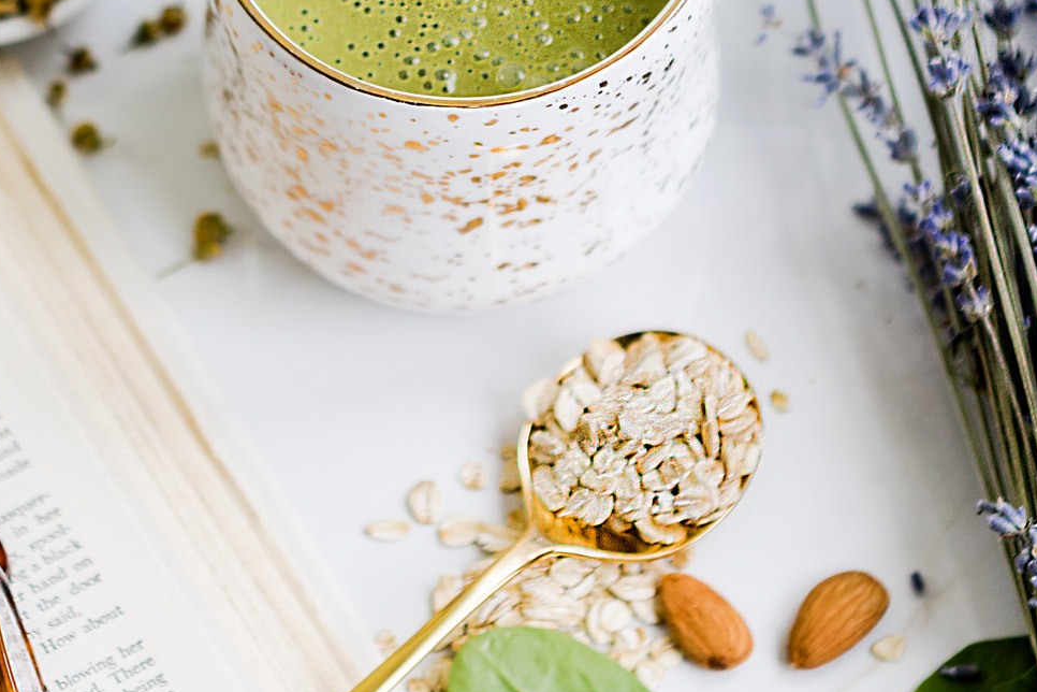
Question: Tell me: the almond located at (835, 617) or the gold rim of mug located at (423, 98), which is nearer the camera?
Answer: The gold rim of mug

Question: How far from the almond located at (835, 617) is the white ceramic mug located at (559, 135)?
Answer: 4.5 inches

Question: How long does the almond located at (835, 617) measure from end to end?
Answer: 0.9 inches

